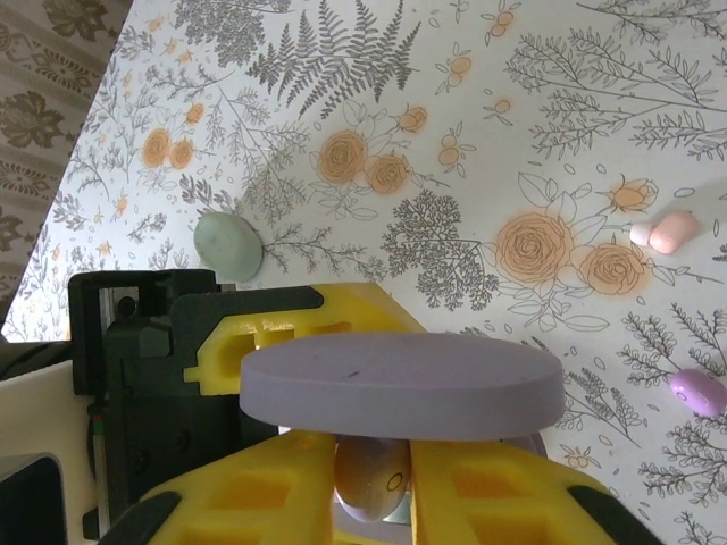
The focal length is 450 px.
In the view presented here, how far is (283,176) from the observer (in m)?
0.341

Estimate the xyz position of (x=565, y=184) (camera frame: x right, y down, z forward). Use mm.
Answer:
(109, -48, 243)

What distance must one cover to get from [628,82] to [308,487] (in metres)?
0.262

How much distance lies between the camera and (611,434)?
0.215 metres

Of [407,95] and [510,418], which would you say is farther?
[407,95]

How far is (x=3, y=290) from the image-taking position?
0.568 metres

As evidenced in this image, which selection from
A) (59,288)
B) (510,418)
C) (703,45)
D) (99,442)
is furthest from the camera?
(59,288)

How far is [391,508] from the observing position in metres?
0.091

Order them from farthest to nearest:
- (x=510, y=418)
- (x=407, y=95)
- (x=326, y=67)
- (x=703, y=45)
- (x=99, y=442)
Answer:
(x=326, y=67), (x=407, y=95), (x=703, y=45), (x=99, y=442), (x=510, y=418)

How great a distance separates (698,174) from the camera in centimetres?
21.4

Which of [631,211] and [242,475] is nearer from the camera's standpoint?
[242,475]

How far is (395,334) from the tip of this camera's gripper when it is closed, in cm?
2.3

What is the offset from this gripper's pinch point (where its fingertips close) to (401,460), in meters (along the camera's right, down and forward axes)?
(0.006, 0.001, -0.007)

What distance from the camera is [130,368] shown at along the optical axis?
0.115 meters

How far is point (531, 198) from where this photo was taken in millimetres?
250

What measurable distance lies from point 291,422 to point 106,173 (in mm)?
484

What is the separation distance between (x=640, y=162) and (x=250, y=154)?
0.901 feet

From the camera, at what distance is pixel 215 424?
0.143 m

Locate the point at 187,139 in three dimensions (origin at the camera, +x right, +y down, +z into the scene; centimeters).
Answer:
(-16.3, -12.2, 40.3)

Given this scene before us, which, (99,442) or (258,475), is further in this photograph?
(99,442)

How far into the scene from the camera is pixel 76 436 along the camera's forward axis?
4.70 inches

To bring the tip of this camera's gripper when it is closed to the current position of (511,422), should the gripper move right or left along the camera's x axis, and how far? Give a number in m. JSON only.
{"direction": "right", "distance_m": 0.020}

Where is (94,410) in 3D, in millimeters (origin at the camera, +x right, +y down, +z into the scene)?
(-75, 38, 121)

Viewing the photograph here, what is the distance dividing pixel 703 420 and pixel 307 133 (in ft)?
0.972

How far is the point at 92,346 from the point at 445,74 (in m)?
0.258

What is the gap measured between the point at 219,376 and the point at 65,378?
4.6 cm

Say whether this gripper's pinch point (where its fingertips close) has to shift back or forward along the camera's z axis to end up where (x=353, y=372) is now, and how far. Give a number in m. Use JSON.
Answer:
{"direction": "back", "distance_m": 0.023}
